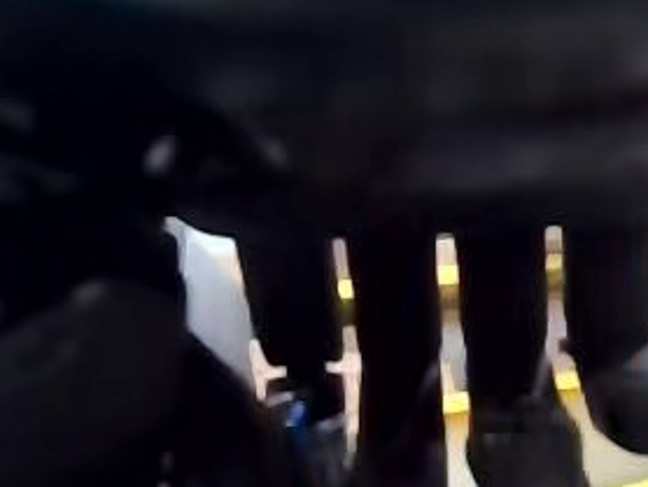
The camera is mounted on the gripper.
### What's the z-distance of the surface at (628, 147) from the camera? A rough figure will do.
It's 7 centimeters away.

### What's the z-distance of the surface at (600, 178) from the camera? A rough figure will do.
It's 7 centimeters away.

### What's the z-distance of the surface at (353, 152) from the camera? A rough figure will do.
It's 6 centimeters away.

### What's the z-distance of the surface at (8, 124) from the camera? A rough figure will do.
It's 7 centimeters away.

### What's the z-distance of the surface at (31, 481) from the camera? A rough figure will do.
It's 7 centimeters away.

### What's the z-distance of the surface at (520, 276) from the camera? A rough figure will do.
It's 12 centimeters away.

